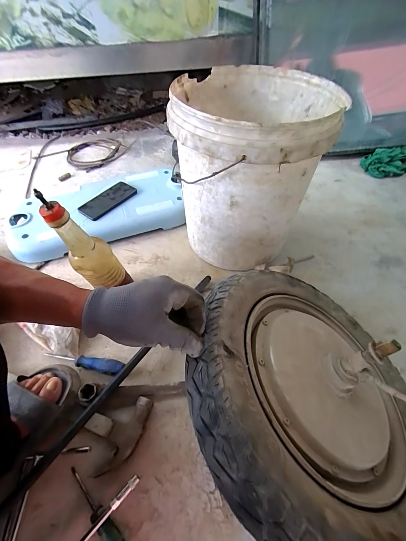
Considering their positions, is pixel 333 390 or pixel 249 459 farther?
pixel 333 390

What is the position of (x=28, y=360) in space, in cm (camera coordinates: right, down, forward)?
(-36.8, 19.0, 53.6)

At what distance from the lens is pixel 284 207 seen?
1.636 feet

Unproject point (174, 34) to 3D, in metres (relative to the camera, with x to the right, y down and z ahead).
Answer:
(-0.098, -0.817, 0.880)

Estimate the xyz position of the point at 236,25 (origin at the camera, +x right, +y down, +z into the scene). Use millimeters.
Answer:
(112, -821, 853)

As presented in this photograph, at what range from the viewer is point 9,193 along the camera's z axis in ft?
2.90

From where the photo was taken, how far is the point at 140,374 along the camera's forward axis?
0.50 m

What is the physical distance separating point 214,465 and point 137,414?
0.24m

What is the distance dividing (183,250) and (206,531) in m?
0.55

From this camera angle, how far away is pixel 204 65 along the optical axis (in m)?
0.96

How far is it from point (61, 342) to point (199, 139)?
18.32 inches

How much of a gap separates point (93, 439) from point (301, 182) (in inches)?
23.20

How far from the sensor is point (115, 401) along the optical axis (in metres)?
0.46

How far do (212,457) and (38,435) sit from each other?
32.2cm

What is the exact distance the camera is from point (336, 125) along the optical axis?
0.41 metres

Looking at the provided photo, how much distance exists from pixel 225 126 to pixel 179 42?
763 mm

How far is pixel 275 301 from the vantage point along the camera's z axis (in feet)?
1.36

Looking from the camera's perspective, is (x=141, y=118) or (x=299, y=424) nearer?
(x=299, y=424)

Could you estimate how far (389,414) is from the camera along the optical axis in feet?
1.21

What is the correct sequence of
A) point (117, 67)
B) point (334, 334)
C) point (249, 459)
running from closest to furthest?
1. point (249, 459)
2. point (334, 334)
3. point (117, 67)

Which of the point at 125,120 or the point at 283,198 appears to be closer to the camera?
the point at 283,198

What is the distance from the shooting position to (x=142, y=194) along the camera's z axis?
0.76 m

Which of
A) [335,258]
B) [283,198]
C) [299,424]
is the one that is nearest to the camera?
[299,424]
